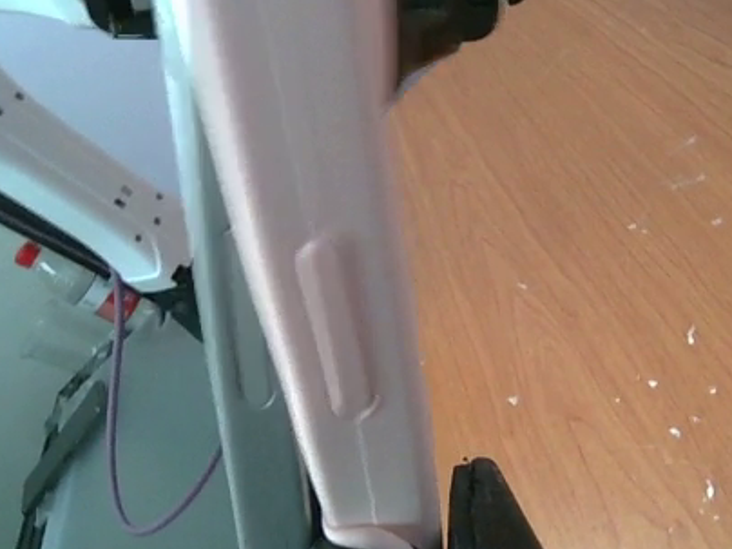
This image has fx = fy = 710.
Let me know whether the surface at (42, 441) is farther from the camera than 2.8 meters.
No

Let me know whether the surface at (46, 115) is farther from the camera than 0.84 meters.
No

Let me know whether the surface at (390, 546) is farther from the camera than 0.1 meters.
No

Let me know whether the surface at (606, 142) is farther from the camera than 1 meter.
No

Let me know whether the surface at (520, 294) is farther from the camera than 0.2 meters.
Yes

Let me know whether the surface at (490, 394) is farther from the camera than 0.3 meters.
Yes

